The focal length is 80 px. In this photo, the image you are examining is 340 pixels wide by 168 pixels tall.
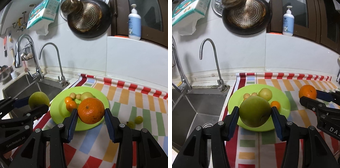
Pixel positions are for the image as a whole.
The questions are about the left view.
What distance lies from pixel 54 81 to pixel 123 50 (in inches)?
18.13

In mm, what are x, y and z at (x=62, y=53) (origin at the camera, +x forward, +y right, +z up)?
(482, -143, 200)

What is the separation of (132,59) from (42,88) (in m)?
0.542

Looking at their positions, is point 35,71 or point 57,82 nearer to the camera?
point 57,82

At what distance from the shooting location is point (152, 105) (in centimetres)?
24.6

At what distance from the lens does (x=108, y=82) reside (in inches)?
15.99

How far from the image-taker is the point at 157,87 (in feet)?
0.906

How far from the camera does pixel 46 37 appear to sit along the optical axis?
0.470 m

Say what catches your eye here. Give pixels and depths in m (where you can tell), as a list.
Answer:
- pale green fruit (87, 96)
- big orange (91, 110): 0.102 m
- striped cloth (148, 116): 0.209 m

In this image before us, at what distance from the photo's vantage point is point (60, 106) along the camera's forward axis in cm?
29.6

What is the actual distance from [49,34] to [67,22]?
0.673 feet

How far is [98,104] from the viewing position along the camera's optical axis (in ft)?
0.356

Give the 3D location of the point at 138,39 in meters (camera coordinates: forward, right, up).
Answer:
(0.254, 0.238, 0.207)

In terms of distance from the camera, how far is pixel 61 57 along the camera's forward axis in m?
0.504

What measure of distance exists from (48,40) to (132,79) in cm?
59.8

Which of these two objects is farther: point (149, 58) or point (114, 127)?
point (149, 58)

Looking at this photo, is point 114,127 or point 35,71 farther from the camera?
point 35,71

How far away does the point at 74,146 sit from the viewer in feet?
0.555
